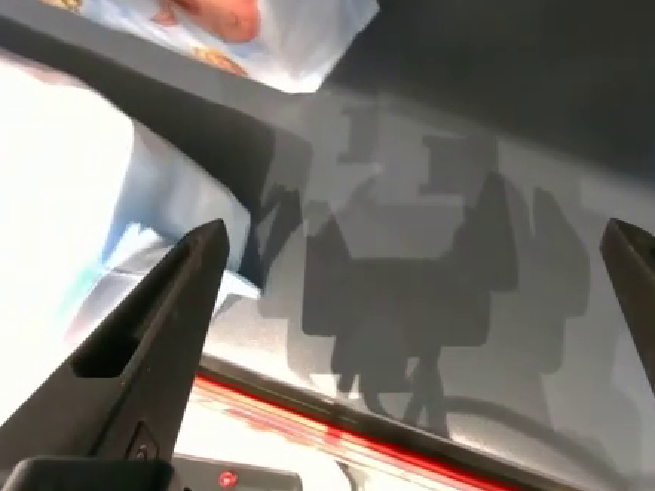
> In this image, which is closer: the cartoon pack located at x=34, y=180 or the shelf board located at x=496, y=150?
cartoon pack
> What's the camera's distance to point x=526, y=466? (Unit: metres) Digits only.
0.192
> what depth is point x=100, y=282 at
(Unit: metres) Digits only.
0.122
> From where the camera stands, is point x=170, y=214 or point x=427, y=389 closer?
point x=170, y=214
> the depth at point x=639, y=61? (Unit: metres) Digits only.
0.206
